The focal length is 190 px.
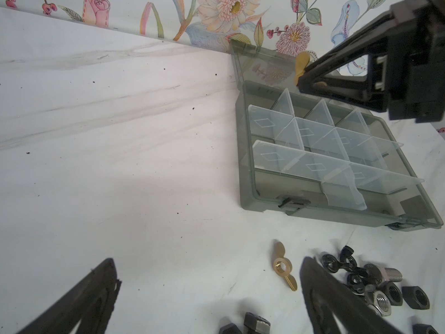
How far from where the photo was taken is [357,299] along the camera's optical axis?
72 mm

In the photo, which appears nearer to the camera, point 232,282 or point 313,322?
point 313,322

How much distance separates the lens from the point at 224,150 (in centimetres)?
28.7

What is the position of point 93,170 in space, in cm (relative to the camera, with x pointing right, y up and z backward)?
(-15.2, -0.4, -20.9)

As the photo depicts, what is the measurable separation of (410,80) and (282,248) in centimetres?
19.1

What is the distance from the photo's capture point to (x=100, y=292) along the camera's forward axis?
0.079 m

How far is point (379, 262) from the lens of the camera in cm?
28.3

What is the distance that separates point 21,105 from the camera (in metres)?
0.216

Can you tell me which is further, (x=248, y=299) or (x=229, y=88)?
(x=229, y=88)

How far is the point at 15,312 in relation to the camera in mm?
141

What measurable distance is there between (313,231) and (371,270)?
0.256 feet

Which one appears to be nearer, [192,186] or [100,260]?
[100,260]

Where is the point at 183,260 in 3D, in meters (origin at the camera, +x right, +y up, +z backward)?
(-0.042, -0.093, -0.200)

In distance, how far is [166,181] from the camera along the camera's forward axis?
233mm

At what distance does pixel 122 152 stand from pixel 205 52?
0.930 ft

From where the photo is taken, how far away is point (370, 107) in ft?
0.585

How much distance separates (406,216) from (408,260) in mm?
78
